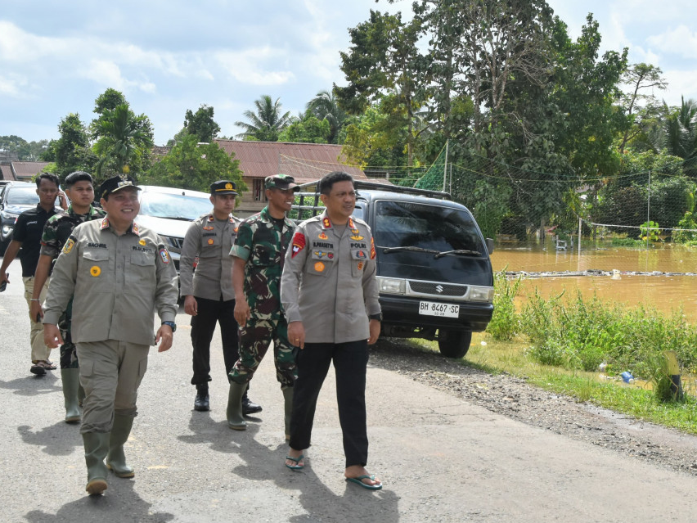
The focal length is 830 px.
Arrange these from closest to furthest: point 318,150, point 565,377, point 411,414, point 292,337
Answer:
point 292,337
point 411,414
point 565,377
point 318,150

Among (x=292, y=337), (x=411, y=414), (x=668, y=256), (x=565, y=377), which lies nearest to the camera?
(x=292, y=337)

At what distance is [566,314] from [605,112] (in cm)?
2910

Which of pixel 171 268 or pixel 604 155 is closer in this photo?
pixel 171 268

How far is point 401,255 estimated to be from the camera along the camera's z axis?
33.0 feet

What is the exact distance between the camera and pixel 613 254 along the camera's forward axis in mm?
35953

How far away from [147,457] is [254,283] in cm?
150

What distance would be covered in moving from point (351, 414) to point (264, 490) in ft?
2.31

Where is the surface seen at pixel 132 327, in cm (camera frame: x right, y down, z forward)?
(-129, 40, 509)

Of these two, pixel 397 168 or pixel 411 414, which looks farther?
pixel 397 168

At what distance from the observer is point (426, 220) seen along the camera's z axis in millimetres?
10464

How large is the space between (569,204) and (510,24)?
8.25 metres

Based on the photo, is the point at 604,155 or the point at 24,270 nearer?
the point at 24,270

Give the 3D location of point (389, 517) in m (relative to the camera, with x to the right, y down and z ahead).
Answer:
(0.23, 1.44, 4.70)

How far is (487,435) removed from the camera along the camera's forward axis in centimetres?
658

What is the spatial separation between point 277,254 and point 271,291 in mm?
289

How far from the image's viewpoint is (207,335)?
7.26 meters

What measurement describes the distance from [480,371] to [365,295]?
4.55 metres

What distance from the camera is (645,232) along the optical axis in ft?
138

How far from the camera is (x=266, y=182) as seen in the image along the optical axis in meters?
6.79

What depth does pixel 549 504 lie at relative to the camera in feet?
16.2

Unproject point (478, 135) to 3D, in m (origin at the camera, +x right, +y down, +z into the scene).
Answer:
(5.56, -5.40, 35.50)

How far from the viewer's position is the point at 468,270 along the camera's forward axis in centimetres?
1023
